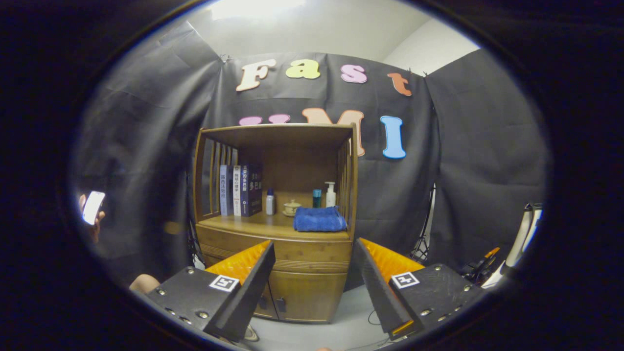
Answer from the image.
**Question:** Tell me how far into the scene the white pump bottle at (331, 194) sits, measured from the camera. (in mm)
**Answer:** around 720 mm

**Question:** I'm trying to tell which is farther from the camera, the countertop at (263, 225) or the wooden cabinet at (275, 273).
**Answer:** the countertop

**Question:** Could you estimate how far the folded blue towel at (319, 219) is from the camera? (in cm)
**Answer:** around 50.6 cm

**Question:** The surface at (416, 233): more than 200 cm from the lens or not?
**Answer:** no

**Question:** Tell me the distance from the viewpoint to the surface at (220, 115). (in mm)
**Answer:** around 850 mm

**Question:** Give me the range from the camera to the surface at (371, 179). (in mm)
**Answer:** around 849 mm

